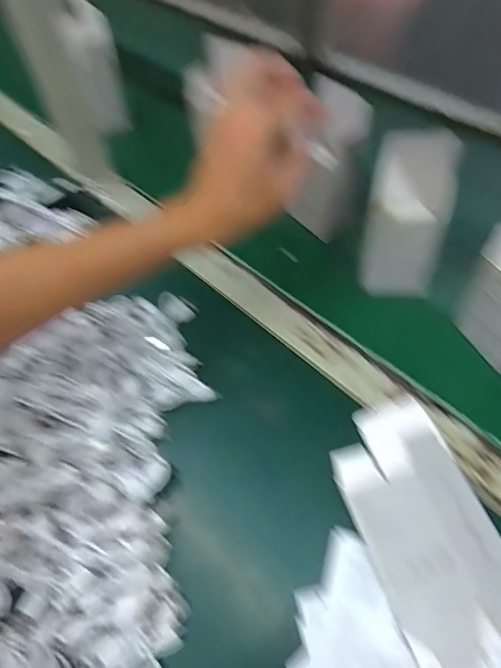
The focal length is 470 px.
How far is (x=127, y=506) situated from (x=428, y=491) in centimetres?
23.9

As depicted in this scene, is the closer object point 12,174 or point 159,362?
point 159,362

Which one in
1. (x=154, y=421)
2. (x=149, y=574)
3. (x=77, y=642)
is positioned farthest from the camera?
(x=154, y=421)

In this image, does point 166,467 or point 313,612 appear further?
point 166,467

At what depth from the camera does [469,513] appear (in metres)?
0.364

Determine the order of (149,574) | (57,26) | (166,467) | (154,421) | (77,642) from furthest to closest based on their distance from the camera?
(57,26) → (154,421) → (166,467) → (149,574) → (77,642)

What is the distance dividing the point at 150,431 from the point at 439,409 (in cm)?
26.2

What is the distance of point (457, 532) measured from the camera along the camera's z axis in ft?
1.158

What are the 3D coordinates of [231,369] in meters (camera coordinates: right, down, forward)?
(-0.018, 0.034, 0.446)

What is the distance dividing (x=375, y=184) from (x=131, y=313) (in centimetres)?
26.6

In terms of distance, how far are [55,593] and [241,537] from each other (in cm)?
14.7

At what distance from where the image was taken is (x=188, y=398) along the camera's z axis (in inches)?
16.96

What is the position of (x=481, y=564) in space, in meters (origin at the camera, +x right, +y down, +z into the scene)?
(0.168, 0.168, 0.339)

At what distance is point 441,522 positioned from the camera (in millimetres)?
358

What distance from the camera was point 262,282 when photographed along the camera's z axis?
1.672ft

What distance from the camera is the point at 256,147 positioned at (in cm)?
36.9

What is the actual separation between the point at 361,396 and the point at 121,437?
0.215m

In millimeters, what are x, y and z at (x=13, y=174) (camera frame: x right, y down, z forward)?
(-297, -200, 585)

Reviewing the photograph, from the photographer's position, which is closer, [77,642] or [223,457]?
[77,642]

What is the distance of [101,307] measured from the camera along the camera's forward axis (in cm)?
46.2

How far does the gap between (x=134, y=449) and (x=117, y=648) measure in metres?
0.139

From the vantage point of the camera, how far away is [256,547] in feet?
1.303

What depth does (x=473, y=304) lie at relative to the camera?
0.438 meters
